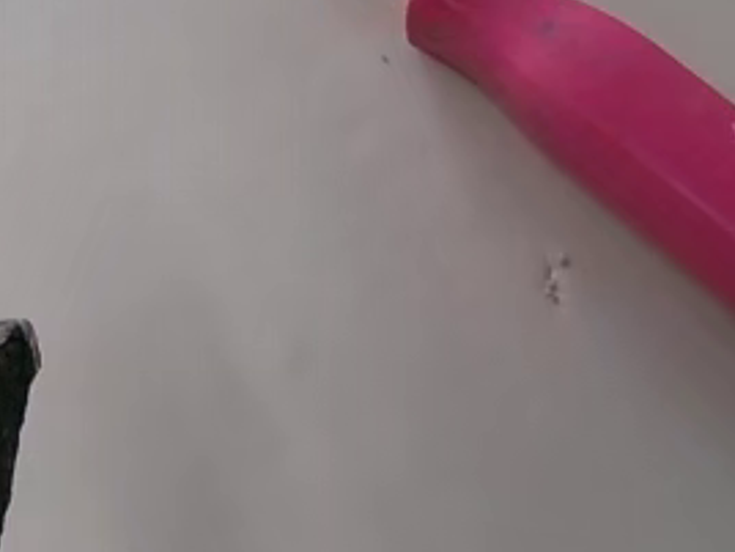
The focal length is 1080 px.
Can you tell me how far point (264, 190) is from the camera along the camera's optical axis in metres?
0.159

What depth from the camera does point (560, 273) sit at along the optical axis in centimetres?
15.8

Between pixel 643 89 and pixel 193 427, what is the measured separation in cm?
7.9

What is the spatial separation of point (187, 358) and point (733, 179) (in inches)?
3.11

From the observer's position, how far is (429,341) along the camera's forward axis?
15.3 centimetres

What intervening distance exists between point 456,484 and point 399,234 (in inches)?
1.46

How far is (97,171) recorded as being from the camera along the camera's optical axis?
0.159 metres

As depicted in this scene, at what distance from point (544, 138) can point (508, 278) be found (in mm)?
22

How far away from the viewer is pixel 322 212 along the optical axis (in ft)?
0.521

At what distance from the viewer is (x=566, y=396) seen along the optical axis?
0.151 metres

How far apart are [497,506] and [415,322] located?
0.091 feet

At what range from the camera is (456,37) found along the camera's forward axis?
0.545 feet

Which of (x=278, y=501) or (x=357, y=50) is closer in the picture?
(x=278, y=501)

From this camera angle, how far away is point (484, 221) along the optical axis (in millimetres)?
160

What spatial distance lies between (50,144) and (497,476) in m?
0.081

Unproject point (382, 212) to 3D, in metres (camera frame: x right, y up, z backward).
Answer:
(0.002, 0.009, -0.160)

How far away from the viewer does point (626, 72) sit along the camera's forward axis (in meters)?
0.156

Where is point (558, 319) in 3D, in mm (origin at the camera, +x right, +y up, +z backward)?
(27, -6, -155)

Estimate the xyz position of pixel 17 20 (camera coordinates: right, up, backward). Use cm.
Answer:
(-5.6, 4.1, -16.7)
